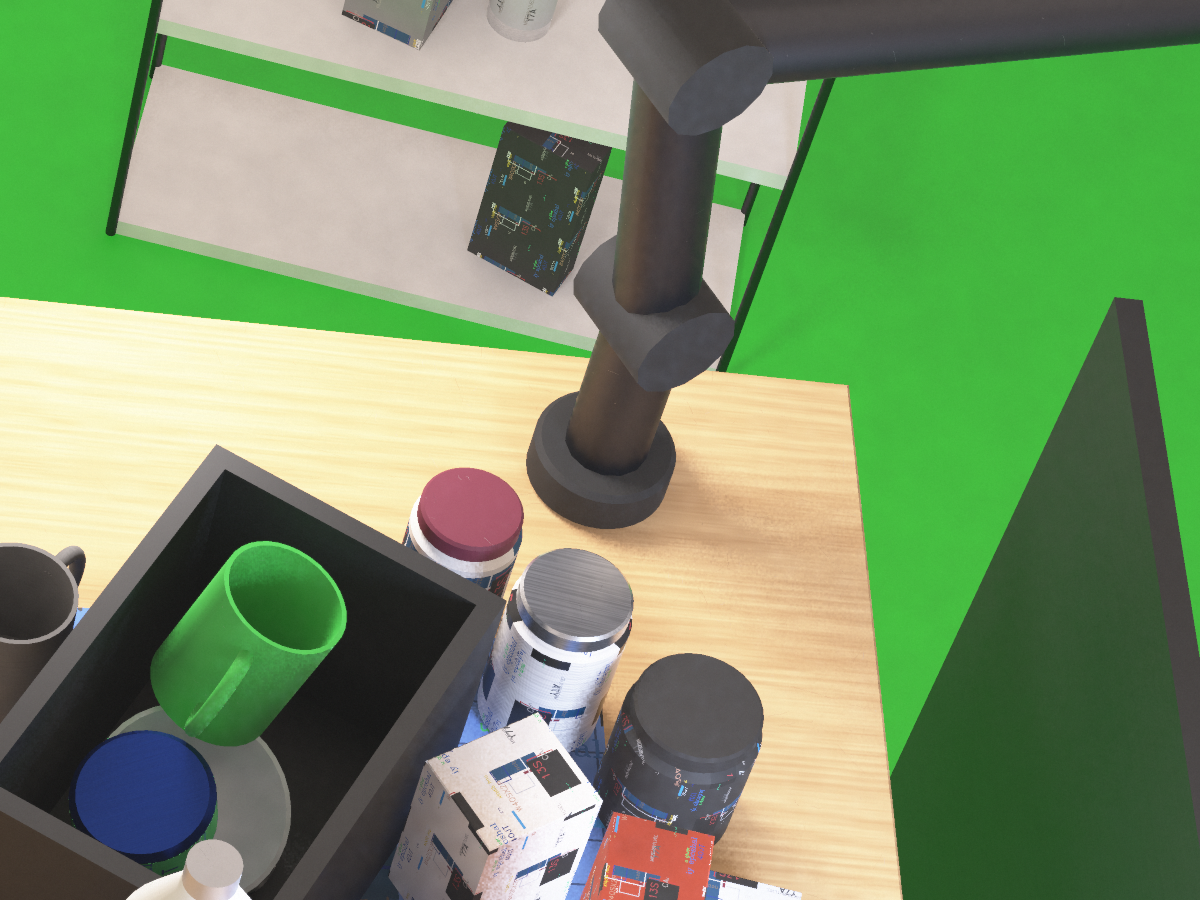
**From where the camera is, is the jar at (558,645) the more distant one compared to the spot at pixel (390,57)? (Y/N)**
N

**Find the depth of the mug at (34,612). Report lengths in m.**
About 2.77 m from the camera.

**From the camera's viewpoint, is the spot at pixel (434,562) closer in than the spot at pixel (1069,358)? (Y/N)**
Y

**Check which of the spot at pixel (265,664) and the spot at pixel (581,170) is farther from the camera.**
The spot at pixel (581,170) is the farther one.

